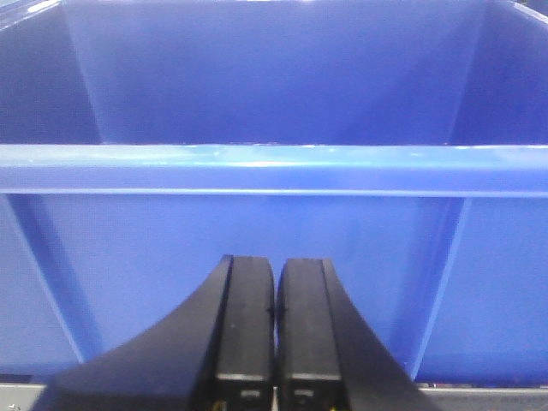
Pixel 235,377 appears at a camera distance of 0.075 m.
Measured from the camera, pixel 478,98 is 0.426 m away.
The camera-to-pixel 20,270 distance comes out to 0.214 m.
